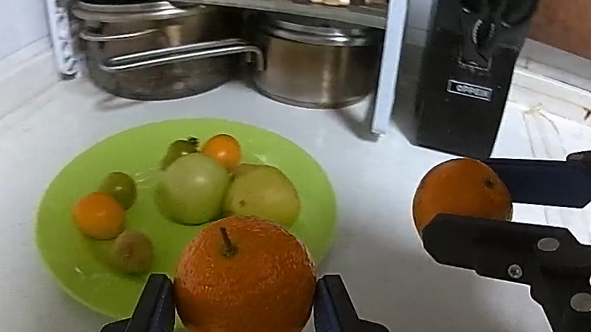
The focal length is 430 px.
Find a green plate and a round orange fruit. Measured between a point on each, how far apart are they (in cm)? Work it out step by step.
Green plate: pixel (136, 150), depth: about 37.4 cm
Round orange fruit: pixel (246, 274), depth: about 10.6 cm
Gap across the image: about 10.6 cm
Depth gap = 37.4 - 10.6 = 26.8 cm
Straight-line distance = sqrt(gap across the image^2 + depth gap^2) = sqrt(10.6^2 + 26.8^2) = 28.8 cm
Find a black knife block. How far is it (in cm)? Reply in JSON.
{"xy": [486, 3], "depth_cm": 29.2}
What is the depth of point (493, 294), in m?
0.257
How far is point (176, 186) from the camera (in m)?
0.294
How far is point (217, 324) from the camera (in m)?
0.106
